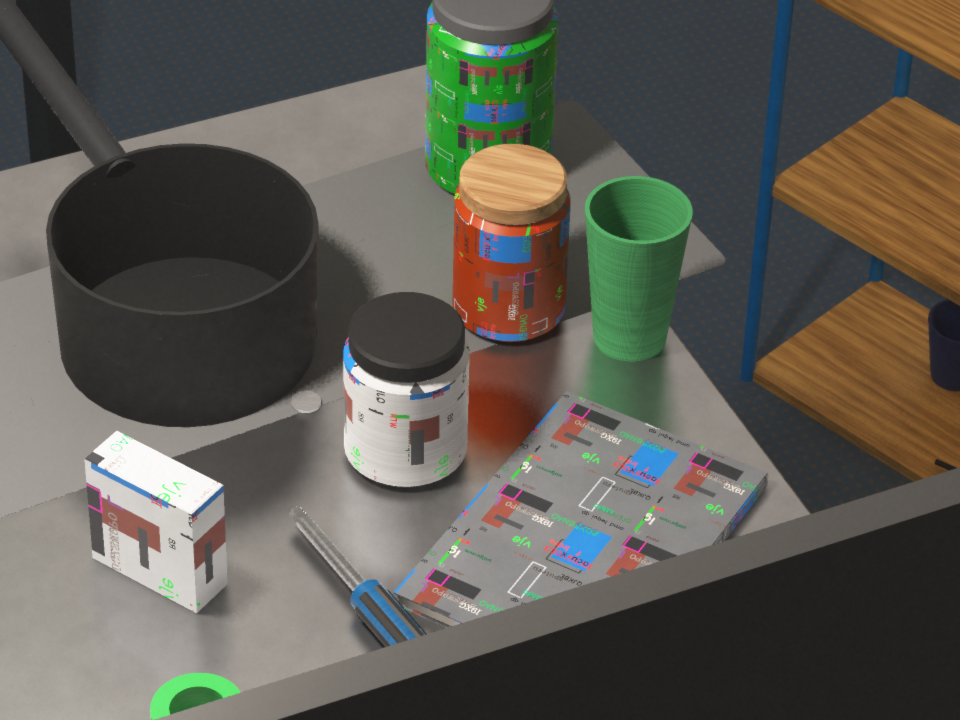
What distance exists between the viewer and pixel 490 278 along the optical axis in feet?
6.670

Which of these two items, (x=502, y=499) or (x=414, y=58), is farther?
(x=414, y=58)

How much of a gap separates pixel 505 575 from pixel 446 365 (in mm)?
130

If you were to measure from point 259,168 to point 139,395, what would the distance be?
175mm

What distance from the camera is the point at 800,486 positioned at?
3.339 meters

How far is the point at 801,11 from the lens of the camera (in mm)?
3979

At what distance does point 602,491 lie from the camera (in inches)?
77.01

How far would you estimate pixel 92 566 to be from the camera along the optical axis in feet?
6.276

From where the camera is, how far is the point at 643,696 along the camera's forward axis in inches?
55.56

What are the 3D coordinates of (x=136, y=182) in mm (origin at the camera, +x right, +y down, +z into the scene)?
(-222, -115, 2073)

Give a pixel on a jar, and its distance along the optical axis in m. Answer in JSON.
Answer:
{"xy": [406, 389], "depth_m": 1.911}

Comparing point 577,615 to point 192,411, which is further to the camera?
point 192,411

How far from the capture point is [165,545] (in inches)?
73.38

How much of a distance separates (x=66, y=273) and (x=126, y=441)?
14.6 cm

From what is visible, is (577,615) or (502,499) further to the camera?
(502,499)

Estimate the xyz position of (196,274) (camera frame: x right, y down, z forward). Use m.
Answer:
(-0.187, -0.056, 2.111)

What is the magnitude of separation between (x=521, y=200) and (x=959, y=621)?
601mm

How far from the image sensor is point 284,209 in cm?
206.4
